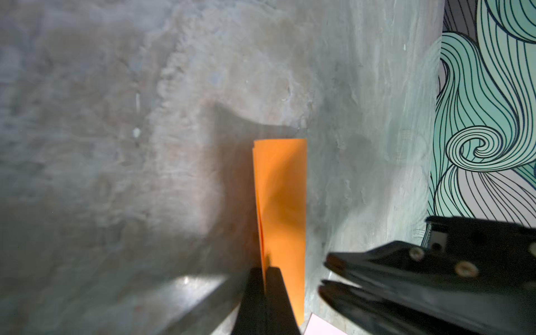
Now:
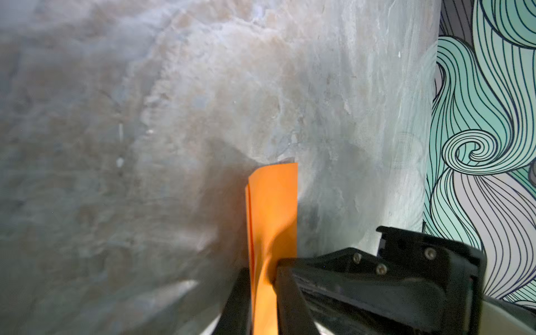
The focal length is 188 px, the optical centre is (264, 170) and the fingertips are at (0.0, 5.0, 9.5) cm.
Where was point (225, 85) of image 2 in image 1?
[238, 63]
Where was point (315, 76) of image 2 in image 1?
[323, 62]
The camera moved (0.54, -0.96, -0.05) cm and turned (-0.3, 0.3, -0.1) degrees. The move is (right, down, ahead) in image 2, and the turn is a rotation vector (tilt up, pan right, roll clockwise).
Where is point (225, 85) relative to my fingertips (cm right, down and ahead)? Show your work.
Same point in image 1: (238, 63)
Lens distortion: small
With the camera's turn undone = (238, 63) rotated by (0.3, -0.3, 0.1) degrees = (237, 62)
Shift in y = 62 − 85 = -23 px
Pixels from centre = 62 − 170 = -108 px
Depth = (focal length × move down − pixels from centre × move ahead) / shift = (188 × (-0.96) − (-108) × (-0.05)) / (-23) = (-180.48 − 5.4) / (-23) = -185.88 / (-23) = 8.1 cm
Right of the camera ≈ -1.7 cm
Down from the camera ≈ -3.4 cm
From the fingertips = (right, down, depth) − fingertips = (-1.7, -3.4, 8.1) − (0.0, 5.0, 9.5) = (-1.7, -8.4, -1.4) cm
Between the fingers? no
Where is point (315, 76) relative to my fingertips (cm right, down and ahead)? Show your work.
Same point in image 1: (323, 62)
Lens distortion: small
With the camera's turn undone = (323, 62) rotated by (0.3, -0.3, 0.1) degrees = (322, 61)
Shift in y = 61 − 76 = -15 px
Pixels from centre = 61 − 170 = -109 px
Depth = (focal length × move down − pixels from centre × move ahead) / shift = (188 × (-0.96) − (-109) × (-0.05)) / (-15) = (-180.48 − 5.45) / (-15) = -185.93 / (-15) = 12.4 cm
Right of the camera ≈ 3.3 cm
Down from the camera ≈ -5.8 cm
From the fingertips = (right, down, depth) − fingertips = (3.3, -5.8, 12.4) − (0.0, 5.0, 9.5) = (3.3, -10.8, 2.9) cm
Between the fingers? no
